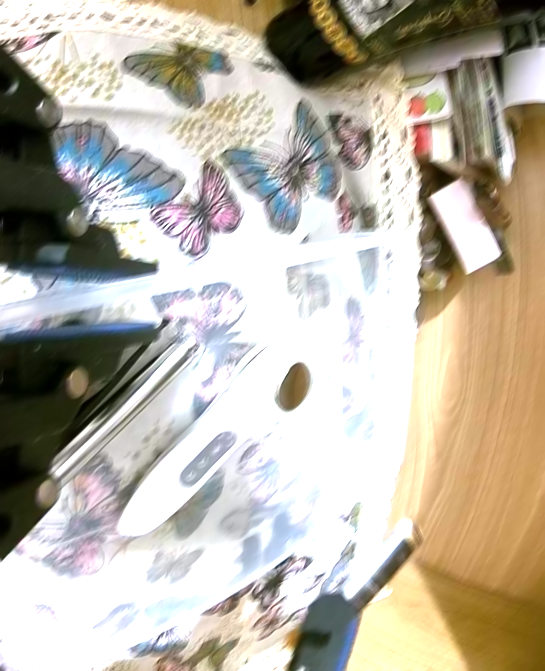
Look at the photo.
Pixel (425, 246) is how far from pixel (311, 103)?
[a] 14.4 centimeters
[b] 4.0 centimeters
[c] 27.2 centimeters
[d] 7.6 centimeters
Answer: a
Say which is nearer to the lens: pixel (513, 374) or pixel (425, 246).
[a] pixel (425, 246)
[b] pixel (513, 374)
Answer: a
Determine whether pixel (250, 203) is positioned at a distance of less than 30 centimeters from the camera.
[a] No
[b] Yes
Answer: b
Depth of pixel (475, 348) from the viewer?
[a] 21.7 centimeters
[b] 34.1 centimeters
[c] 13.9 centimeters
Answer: b
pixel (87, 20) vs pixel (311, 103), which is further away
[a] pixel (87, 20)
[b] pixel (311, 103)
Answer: b
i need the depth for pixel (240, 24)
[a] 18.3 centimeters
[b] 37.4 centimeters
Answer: a
